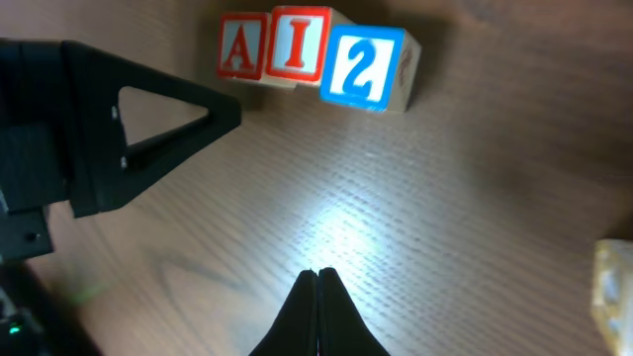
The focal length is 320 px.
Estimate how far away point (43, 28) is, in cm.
30.0
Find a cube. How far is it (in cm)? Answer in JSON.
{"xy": [244, 28], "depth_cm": 14.7}
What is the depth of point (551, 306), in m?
0.13
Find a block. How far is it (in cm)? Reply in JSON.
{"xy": [372, 57], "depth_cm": 12.0}
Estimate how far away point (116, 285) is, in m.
0.30
